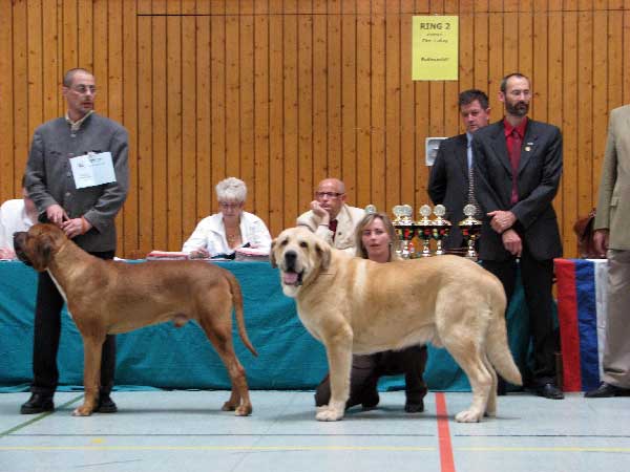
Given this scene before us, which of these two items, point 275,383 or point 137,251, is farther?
point 137,251

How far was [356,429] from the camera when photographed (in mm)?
4941

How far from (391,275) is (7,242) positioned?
10.5 ft

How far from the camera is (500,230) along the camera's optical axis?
6.04 metres

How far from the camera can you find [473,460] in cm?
414

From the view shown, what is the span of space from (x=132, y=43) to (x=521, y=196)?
14.1 ft

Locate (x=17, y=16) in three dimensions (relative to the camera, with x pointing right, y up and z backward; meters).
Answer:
(-2.59, 1.92, -9.12)

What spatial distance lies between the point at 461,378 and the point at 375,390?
0.81 metres

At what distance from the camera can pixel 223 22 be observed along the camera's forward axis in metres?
9.06

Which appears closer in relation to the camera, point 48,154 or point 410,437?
point 410,437

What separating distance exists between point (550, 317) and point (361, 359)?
125cm

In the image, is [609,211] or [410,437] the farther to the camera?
[609,211]

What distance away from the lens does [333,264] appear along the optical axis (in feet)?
17.4

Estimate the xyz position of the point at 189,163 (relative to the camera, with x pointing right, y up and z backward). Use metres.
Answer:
(-1.09, 0.64, -9.14)

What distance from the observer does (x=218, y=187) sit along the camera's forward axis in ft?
23.2

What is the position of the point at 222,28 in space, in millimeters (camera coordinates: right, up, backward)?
(-804, 1794, -9070)

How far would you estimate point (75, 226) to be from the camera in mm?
5535

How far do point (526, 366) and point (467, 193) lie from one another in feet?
3.78

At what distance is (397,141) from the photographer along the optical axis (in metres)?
9.05

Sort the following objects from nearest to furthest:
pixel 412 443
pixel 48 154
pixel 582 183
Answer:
pixel 412 443 < pixel 48 154 < pixel 582 183

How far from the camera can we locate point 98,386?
18.2ft

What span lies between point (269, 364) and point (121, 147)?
1.63 meters

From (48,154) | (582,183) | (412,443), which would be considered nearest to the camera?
(412,443)
